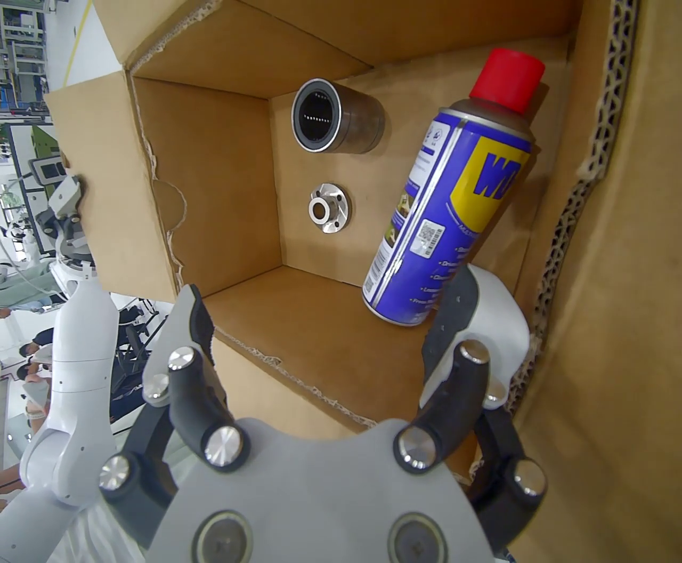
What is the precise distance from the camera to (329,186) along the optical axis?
0.238 meters

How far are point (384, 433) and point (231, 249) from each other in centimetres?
24.0

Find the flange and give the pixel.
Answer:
(329, 208)

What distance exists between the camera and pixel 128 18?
0.144 metres

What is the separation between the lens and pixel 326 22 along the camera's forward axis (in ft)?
0.425

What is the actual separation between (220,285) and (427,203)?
0.212 m

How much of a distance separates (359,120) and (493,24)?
0.091 meters

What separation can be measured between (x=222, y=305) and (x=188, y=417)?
192 mm

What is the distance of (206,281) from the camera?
0.821 feet

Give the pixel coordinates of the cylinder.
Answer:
[335,122]

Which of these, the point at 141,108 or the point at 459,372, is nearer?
the point at 459,372

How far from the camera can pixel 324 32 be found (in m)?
0.139

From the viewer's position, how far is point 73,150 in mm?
220

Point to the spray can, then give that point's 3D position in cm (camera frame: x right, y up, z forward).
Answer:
[459,198], at (7.0, 3.9, 13.4)

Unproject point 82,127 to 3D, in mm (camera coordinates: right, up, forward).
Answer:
(-211, 123, 204)

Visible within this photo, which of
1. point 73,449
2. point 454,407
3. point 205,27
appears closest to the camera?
point 454,407

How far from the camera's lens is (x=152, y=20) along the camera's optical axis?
133 millimetres

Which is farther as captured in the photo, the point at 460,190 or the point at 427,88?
the point at 427,88

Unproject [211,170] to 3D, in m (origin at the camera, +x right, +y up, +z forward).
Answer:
(-0.108, 0.092, 0.233)

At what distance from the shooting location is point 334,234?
25.9cm
